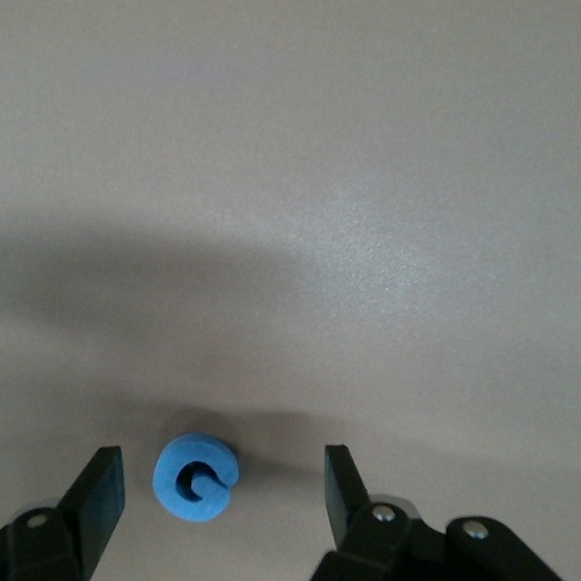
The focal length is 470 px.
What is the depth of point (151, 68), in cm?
17.4
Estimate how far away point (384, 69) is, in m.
0.18
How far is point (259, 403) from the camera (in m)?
0.18
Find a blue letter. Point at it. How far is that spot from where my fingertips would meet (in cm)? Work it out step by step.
Where the fingertips would meet: pixel (223, 462), depth: about 16.4 cm
Blue letter: pixel (194, 478), depth: about 17.7 cm
Ahead = object depth - fingertip depth = 17.7 - 16.4 = 1.3 cm
Right of the fingertips: about -1.2 cm
Down from the fingertips: about 1.1 cm
Distance = sqrt(ahead^2 + right^2 + down^2) = sqrt(1.3^2 + (-1.2)^2 + 1.1^2) = 2.1 cm
